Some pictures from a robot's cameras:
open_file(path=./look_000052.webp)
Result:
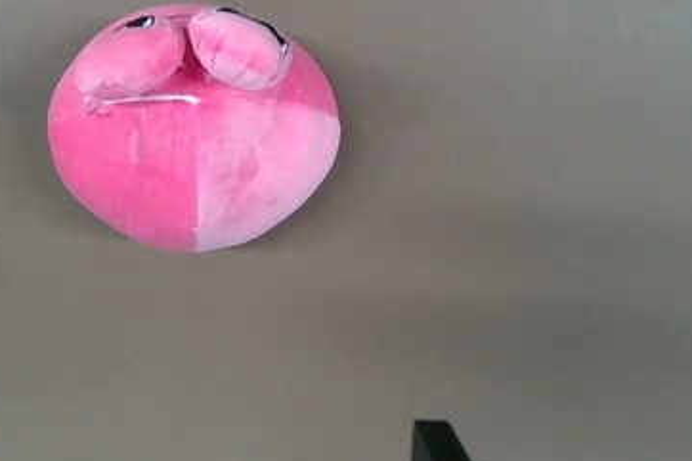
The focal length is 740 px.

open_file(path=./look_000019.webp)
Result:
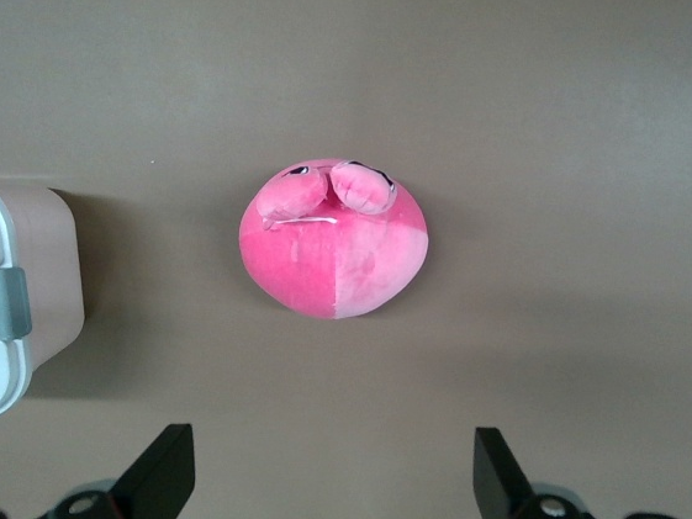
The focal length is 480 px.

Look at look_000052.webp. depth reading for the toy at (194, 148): 40.5 centimeters.
